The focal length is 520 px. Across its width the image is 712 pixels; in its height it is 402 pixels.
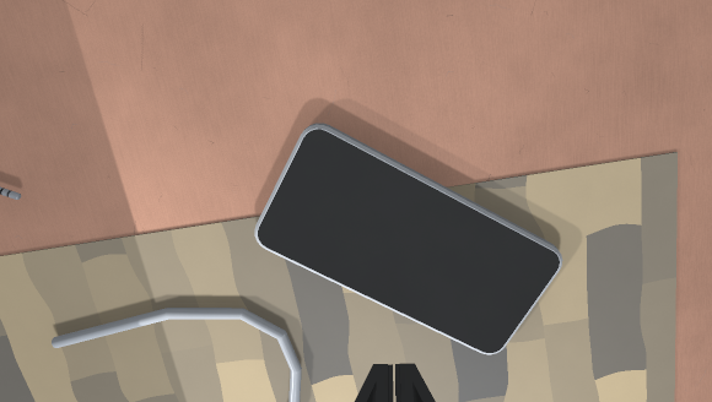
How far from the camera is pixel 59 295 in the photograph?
29.5cm

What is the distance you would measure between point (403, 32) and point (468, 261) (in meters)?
0.118

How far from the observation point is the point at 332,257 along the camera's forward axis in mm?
269

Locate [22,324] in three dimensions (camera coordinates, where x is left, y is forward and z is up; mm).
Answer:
(184, 302, -68)

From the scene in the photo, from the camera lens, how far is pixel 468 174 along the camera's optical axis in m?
0.260

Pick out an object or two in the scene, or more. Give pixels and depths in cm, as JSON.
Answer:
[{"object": "phone", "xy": [404, 240], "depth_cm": 26.3}]

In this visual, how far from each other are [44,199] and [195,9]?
0.417 ft

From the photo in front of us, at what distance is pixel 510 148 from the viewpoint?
25.5cm

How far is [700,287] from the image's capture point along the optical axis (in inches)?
10.67

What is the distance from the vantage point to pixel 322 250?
26.8 cm

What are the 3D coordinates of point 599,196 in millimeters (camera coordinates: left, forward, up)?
(-125, 258, 2)

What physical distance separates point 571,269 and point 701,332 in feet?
0.287

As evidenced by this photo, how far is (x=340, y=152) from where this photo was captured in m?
0.251

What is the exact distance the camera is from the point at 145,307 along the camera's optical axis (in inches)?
11.56
